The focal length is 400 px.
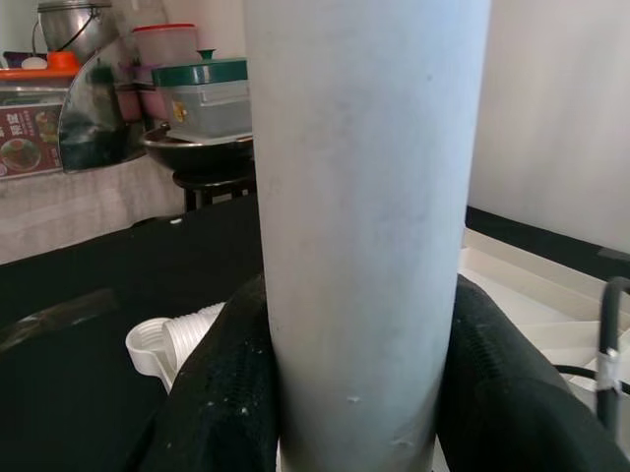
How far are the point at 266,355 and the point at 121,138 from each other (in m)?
1.213

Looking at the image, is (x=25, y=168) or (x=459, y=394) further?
(x=25, y=168)

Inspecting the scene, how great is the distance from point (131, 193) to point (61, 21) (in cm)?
51.2

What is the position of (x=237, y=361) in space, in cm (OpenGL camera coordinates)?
(-1.2, -1.9, -6.2)

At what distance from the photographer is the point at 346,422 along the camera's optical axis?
0.064 meters

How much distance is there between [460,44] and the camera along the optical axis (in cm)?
5.2

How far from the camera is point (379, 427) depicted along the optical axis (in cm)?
6.4

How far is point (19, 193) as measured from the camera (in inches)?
38.73

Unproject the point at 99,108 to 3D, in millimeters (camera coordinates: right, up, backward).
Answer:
(-578, 344, -1050)

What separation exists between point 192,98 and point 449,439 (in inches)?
39.31

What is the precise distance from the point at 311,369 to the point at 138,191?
3.951 ft

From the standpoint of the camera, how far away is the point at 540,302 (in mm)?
546

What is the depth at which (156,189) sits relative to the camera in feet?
3.833

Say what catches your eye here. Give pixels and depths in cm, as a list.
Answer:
- leg [364, 196]: 5.3 cm

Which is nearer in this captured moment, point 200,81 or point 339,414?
point 339,414

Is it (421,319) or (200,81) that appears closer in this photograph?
(421,319)

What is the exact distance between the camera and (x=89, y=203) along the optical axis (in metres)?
1.077

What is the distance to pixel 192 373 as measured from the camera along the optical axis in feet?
0.202
